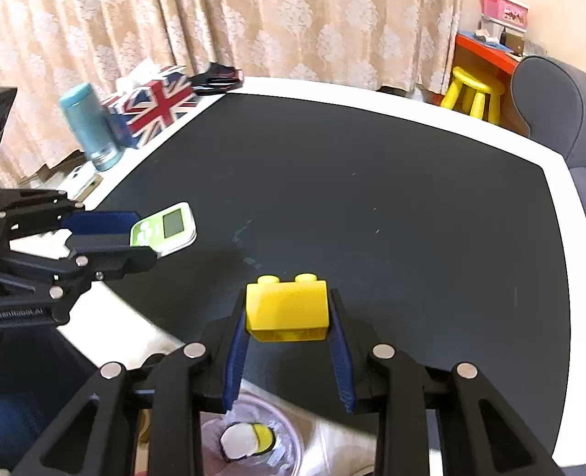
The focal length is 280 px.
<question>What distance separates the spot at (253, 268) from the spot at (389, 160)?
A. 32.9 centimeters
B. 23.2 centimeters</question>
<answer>B. 23.2 centimeters</answer>
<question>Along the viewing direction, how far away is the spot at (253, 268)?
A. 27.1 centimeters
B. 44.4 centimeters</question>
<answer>A. 27.1 centimeters</answer>
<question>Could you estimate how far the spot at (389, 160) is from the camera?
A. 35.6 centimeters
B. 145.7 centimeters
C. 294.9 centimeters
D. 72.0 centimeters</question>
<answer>A. 35.6 centimeters</answer>
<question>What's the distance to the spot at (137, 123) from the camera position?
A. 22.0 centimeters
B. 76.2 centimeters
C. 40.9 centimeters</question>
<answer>C. 40.9 centimeters</answer>
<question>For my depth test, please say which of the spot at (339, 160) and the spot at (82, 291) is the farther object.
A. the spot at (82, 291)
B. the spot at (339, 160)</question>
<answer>B. the spot at (339, 160)</answer>
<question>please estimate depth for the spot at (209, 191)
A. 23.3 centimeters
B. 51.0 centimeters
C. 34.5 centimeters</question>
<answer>C. 34.5 centimeters</answer>
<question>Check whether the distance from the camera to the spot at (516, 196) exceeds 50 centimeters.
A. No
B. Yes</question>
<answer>A. No</answer>
